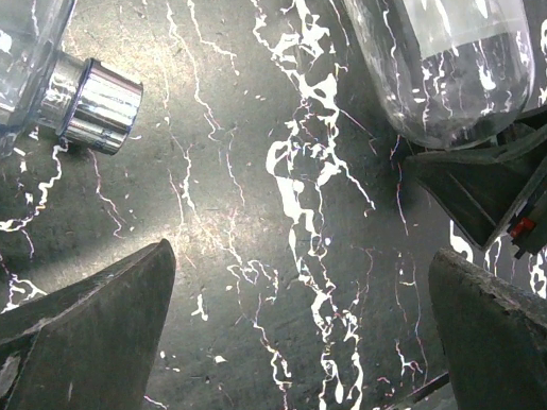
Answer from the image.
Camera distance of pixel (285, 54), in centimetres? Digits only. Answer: 27.0
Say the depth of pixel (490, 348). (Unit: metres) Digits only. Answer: 0.097
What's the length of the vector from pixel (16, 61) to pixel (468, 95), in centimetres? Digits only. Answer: 21.0
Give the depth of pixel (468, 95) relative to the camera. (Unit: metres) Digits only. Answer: 0.242
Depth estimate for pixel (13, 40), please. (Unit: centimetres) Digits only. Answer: 14.9
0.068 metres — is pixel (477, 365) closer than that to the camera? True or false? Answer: false
